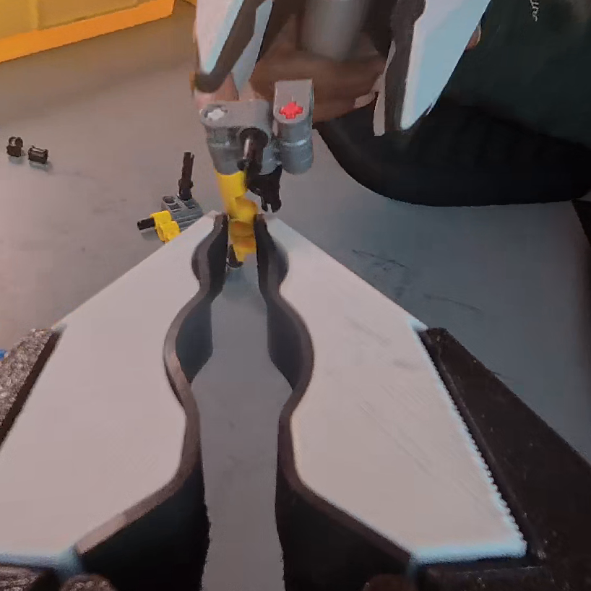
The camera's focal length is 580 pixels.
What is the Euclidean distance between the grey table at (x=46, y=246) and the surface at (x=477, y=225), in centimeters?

Looks like 23.0 cm.

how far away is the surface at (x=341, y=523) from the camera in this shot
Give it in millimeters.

Looks like 69 mm.

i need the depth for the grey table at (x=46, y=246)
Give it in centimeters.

Close to 24.5 cm.

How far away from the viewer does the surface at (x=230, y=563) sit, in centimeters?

The camera is 18.0 cm from the surface at (x=230, y=563).

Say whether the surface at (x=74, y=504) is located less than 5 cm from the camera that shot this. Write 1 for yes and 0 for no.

0

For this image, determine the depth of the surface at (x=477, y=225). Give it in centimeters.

Maybe 33.8 cm.

